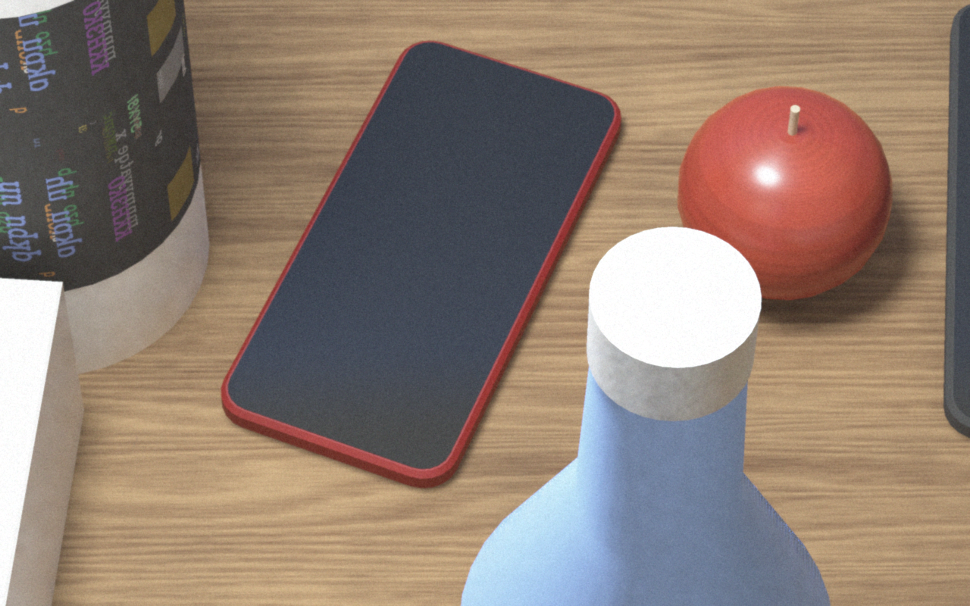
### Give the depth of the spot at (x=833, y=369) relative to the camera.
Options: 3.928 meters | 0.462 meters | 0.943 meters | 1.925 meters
0.943 meters

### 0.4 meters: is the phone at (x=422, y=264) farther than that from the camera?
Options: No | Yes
Yes

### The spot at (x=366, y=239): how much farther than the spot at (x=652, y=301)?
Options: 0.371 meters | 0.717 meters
0.371 meters

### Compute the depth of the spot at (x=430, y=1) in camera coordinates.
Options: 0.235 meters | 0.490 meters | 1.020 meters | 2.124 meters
1.020 meters

